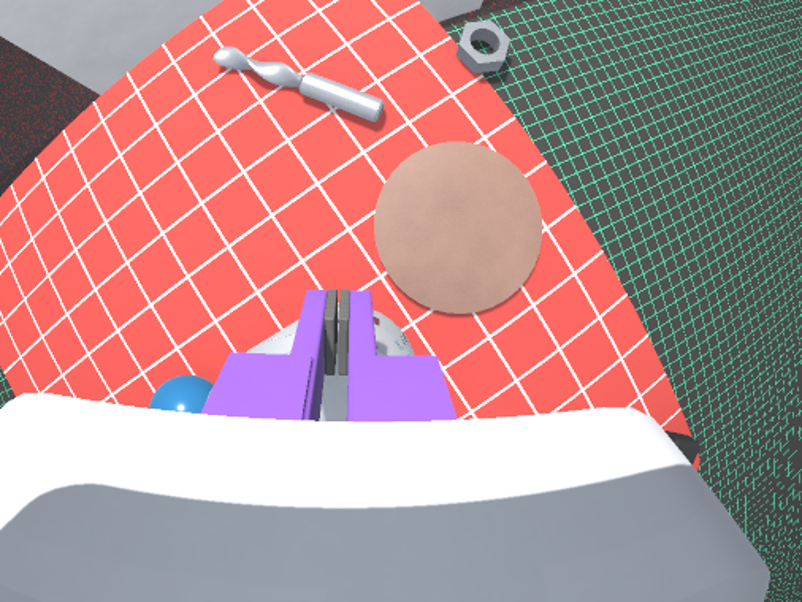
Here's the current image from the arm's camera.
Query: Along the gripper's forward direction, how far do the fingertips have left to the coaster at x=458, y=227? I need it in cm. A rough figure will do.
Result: About 11 cm.
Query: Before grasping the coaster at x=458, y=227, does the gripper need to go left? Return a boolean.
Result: False
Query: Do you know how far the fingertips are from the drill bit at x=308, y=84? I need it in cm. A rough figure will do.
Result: About 15 cm.
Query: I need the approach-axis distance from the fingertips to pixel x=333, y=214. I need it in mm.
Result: About 118 mm.
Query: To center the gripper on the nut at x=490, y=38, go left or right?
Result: Right.
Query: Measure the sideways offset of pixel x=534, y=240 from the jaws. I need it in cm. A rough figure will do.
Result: 10 cm to the right.
